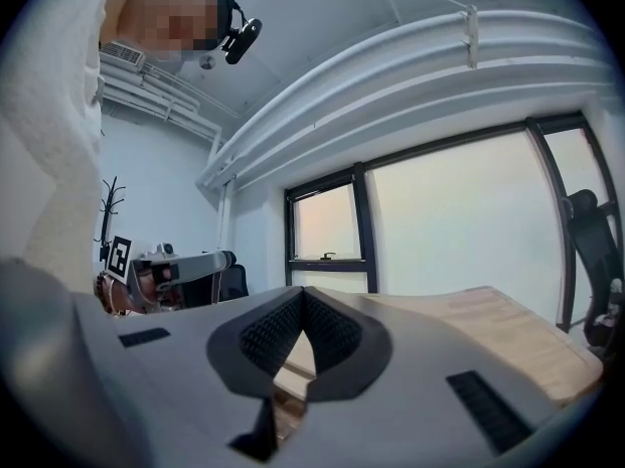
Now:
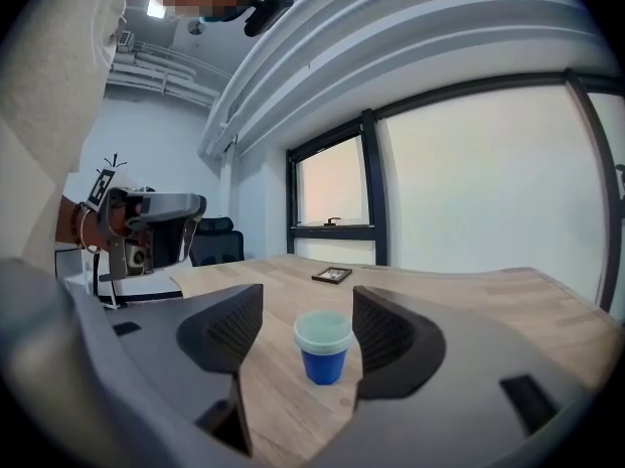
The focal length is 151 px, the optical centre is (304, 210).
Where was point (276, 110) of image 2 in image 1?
[278, 154]
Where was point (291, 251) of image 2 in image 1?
[289, 282]
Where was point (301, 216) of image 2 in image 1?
[298, 250]
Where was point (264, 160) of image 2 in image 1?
[265, 199]
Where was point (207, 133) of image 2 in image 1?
[210, 168]
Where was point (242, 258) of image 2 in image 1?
[245, 291]
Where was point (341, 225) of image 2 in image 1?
[336, 259]
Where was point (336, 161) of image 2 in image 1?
[331, 203]
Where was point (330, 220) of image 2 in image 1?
[326, 255]
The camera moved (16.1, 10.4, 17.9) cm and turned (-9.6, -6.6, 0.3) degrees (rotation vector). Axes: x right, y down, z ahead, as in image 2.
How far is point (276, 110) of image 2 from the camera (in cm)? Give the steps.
Same point in image 1: (278, 154)
Lens distortion: too large to triangulate
Depth ~ 125.0 cm
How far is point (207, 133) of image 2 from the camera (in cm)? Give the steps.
Same point in image 1: (210, 168)
Lens distortion: too large to triangulate
Depth ~ 142.2 cm
